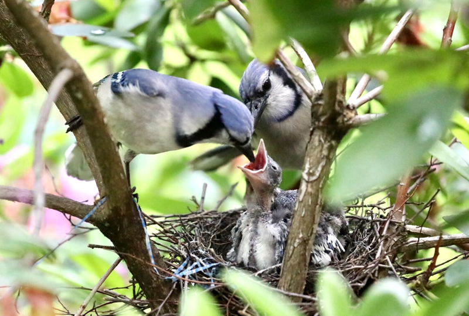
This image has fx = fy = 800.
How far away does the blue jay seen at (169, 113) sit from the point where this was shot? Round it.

30 inches

